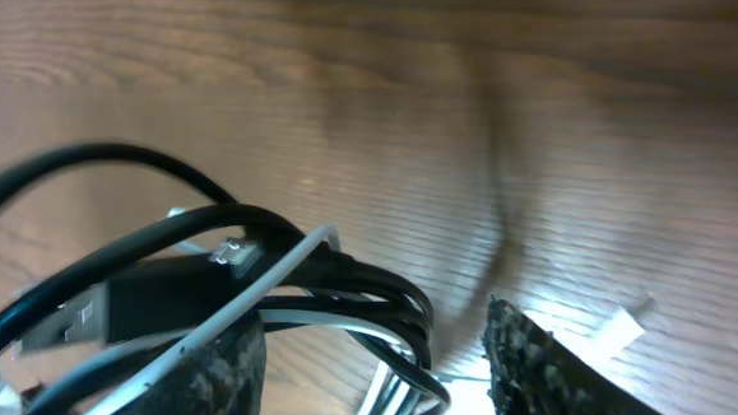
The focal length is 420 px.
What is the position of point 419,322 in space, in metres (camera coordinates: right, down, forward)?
(0.017, 0.040, 0.143)

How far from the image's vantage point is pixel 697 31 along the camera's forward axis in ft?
0.44

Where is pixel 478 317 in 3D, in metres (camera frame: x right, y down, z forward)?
(0.049, 0.050, 0.187)

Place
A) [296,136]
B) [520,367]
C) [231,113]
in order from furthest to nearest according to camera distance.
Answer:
[231,113], [296,136], [520,367]

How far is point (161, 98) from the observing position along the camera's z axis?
0.31m

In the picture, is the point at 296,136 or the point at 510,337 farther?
the point at 296,136

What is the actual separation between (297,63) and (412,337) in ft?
0.53

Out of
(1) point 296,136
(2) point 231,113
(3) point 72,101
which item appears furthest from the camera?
(3) point 72,101

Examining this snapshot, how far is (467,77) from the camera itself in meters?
0.18

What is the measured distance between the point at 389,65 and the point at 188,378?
0.17 meters

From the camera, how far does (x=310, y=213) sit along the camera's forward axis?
236mm

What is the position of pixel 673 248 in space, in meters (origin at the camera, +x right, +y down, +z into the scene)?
(0.106, 0.014, 0.144)

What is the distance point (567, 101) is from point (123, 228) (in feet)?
1.19

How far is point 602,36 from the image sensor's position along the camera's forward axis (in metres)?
0.15

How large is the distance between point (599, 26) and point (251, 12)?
0.19m

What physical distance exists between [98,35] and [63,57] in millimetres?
77

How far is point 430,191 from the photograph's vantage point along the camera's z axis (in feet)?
0.63

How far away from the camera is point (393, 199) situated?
0.20 meters

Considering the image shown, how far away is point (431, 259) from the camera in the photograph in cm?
19.7

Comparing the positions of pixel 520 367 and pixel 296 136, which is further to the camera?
pixel 296 136

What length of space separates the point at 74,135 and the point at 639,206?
462 mm

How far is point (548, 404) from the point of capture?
0.07 m

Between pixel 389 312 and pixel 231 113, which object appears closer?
pixel 389 312
